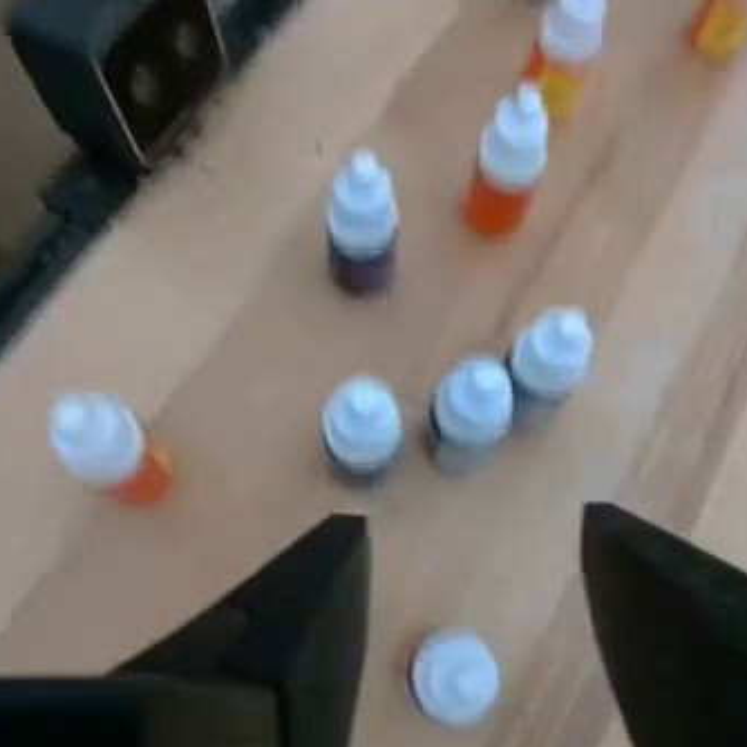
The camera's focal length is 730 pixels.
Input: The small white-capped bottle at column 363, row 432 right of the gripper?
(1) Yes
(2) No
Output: (2) No
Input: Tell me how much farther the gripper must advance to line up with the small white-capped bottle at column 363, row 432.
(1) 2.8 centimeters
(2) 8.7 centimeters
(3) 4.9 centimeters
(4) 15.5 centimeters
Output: (3) 4.9 centimeters
